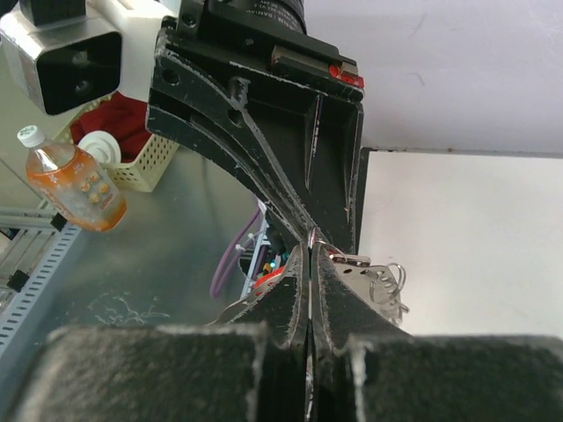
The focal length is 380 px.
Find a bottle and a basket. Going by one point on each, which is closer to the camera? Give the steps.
Bottle: pixel (66, 175), depth ≈ 56.2 cm
Basket: pixel (136, 175), depth ≈ 67.3 cm
Compare the depths: 56.2 < 67.3
Closer: bottle
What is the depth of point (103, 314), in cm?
56.9
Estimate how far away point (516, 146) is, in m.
0.734
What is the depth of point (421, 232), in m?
0.603
